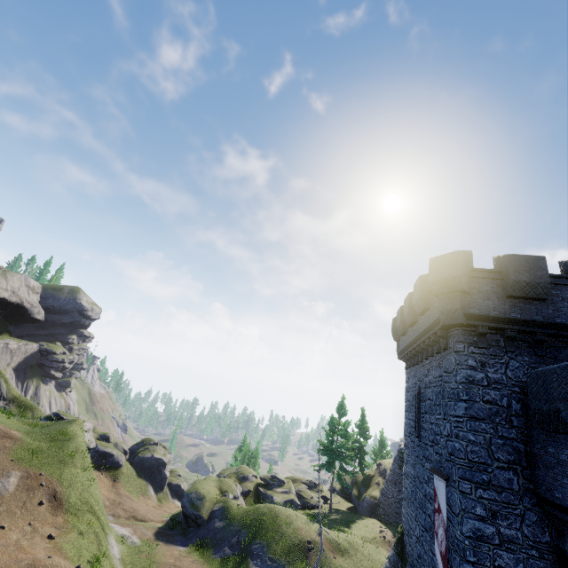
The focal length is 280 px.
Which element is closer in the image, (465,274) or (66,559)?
(465,274)

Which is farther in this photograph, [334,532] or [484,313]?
[334,532]

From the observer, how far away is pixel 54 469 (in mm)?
17344

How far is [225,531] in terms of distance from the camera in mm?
22016

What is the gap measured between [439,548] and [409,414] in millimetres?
7611

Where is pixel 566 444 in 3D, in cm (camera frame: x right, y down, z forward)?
(840, 476, 844)

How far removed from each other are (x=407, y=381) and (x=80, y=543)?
2070 cm

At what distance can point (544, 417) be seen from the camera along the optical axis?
29.1ft

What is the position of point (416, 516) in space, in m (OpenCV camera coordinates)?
(6.79, 11.93, 14.54)

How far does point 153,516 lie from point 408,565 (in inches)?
1021

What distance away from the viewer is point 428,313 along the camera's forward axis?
14547 millimetres

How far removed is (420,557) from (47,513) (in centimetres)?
1895

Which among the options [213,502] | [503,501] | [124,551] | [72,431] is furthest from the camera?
[213,502]

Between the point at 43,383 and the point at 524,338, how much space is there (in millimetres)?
86850

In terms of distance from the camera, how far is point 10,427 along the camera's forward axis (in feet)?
67.1

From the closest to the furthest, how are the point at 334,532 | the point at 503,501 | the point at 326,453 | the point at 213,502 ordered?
1. the point at 503,501
2. the point at 334,532
3. the point at 213,502
4. the point at 326,453

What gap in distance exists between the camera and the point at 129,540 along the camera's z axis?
69.8 ft

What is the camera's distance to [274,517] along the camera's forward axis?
21.9 m

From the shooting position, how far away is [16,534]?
12.9 m

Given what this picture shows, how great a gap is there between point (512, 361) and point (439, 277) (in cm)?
419

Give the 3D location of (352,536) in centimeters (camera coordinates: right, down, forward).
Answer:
(596, 2187, 2459)

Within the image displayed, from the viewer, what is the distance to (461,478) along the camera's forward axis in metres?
10.2

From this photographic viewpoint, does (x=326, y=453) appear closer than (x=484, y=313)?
No
